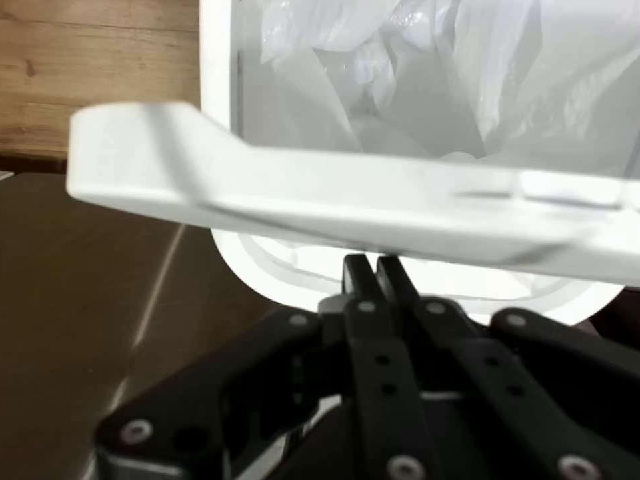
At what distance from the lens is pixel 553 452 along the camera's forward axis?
0.074m

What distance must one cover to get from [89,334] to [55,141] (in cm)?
69.1

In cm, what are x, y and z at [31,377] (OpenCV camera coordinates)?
(-25.4, 12.1, 41.4)

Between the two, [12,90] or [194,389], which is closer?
[194,389]

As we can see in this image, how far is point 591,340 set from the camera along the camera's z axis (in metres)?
0.116

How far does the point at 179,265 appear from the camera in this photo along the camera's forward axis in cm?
61.4

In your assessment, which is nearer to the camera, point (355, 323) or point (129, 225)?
point (355, 323)

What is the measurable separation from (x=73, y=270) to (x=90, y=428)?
0.272 m

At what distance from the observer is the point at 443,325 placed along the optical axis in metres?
0.122

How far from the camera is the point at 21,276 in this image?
22.18 inches

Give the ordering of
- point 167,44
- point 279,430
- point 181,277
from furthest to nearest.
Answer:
1. point 167,44
2. point 181,277
3. point 279,430

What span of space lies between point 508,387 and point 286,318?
0.051 m

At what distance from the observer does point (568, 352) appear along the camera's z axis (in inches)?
4.37

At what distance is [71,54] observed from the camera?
0.923 metres

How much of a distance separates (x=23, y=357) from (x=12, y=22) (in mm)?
782

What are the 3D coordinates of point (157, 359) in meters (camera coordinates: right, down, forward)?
(-0.153, 0.111, 0.448)

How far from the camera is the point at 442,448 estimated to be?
84mm

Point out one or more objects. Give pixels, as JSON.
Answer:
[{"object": "lid", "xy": [312, 183]}]
